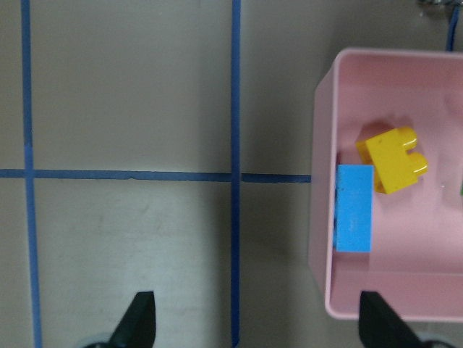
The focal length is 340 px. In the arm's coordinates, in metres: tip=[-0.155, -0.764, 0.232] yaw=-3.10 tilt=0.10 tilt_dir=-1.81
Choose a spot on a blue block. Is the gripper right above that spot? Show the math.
Blue block: at (354, 177)
Where the gripper would land: (239, 220)
Gap right in the picture ≈ 0.125 m
Gap up in the picture ≈ 0.050 m
Picture right, in the arm's axes = (cos(yaw), sin(yaw)) = (cos(-3.10), sin(-3.10)) = (-0.999, -0.042)
Picture up, in the arm's axes = (-sin(yaw), cos(yaw)) = (0.042, -0.999)
Move = gap right * picture right + gap up * picture up = 0.125 * (-0.999, -0.042) + 0.050 * (0.042, -0.999) = (-0.123, -0.055) m
Target = tip + move = (-0.155, -0.764) + (-0.123, -0.055) = (-0.278, -0.819) m
Distance to move = sqrt((-0.123)^2 + (-0.055)^2) = 0.135 m
Lined up (within 0.02 m)? 0.135 >= 0.02, so no
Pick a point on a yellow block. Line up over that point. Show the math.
Yellow block: at (399, 168)
Where the gripper would land: (239, 220)
Gap right in the picture ≈ 0.176 m
Gap up in the picture ≈ 0.059 m
Picture right, in the arm's axes = (cos(yaw), sin(yaw)) = (cos(-3.10), sin(-3.10)) = (-0.999, -0.042)
Picture up, in the arm's axes = (-sin(yaw), cos(yaw)) = (0.042, -0.999)
Move = gap right * picture right + gap up * picture up = 0.176 * (-0.999, -0.042) + 0.059 * (0.042, -0.999) = (-0.173, -0.066) m
Target = tip + move = (-0.155, -0.764) + (-0.173, -0.066) = (-0.328, -0.830) m
Distance to move = sqrt((-0.173)^2 + (-0.066)^2) = 0.185 m
Lined up to begin with (within 0.02 m)? 0.185 >= 0.02, so no
